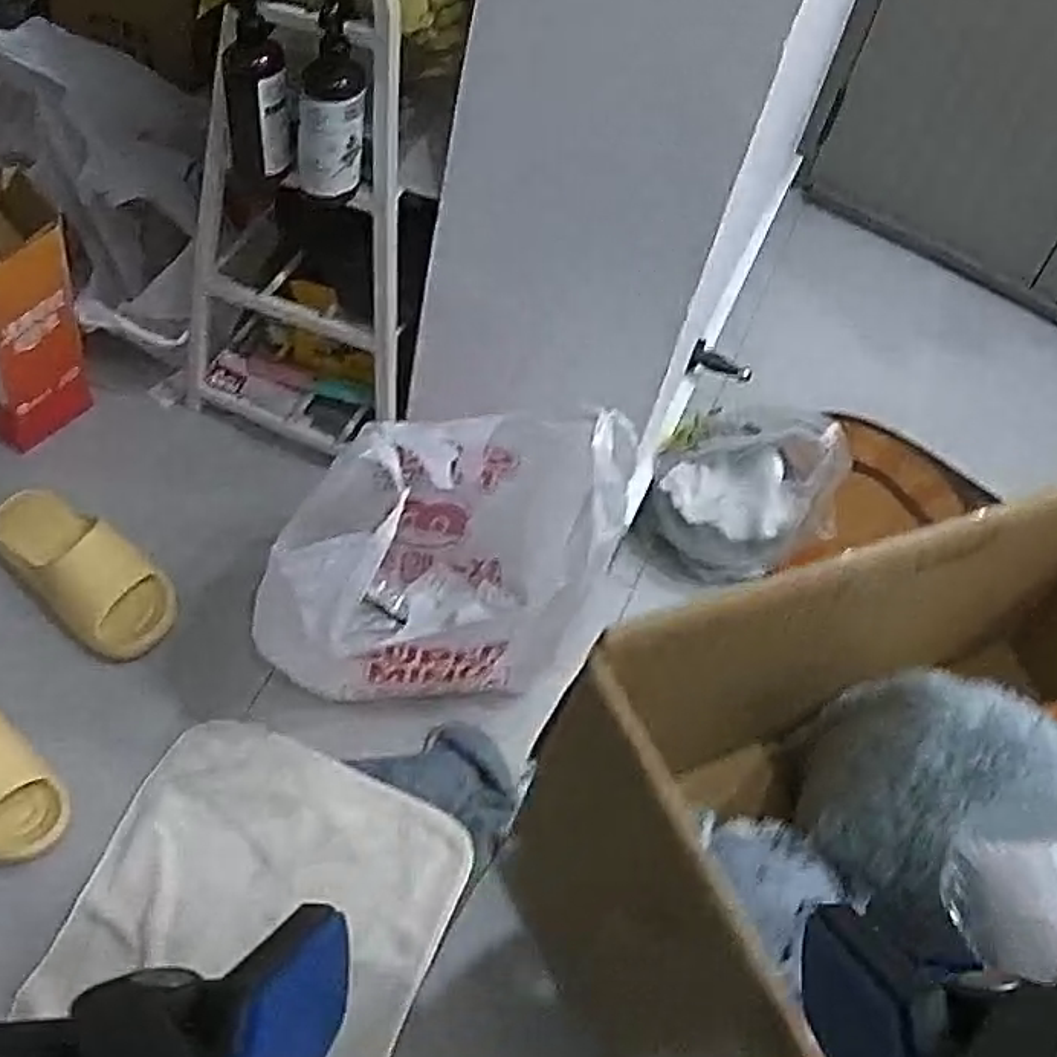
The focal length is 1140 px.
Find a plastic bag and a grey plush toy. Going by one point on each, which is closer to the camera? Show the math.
Plastic bag: pixel (442, 556), depth ≈ 102.5 cm
Grey plush toy: pixel (909, 764), depth ≈ 25.6 cm
Compare the depths: 25.6 < 102.5
Answer: grey plush toy
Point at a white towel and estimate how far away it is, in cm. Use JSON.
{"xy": [248, 825], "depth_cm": 98.4}
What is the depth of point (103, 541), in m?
1.057
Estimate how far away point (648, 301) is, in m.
0.972
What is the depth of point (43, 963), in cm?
89.3
